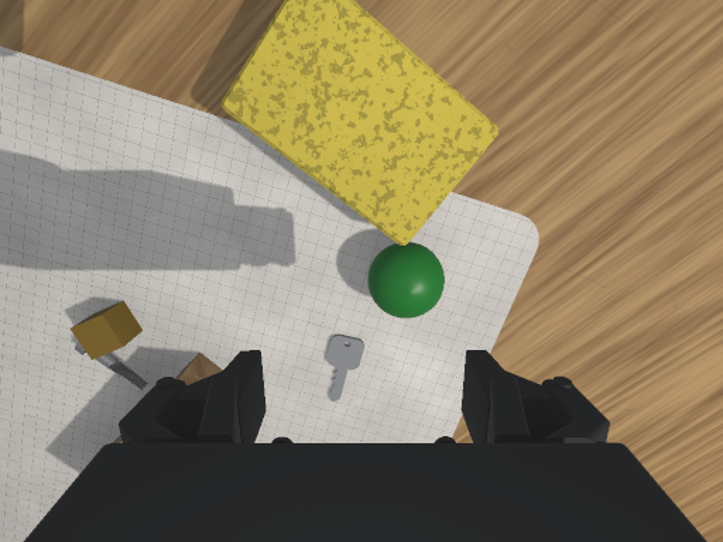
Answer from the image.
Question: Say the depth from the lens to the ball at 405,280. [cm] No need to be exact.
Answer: 21 centimetres.

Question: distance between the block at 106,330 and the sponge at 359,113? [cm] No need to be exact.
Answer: 19 centimetres.

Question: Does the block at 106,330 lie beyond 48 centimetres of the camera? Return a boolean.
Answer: False

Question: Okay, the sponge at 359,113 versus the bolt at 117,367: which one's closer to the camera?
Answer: The sponge.

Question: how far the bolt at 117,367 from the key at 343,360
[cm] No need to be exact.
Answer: 14 centimetres.

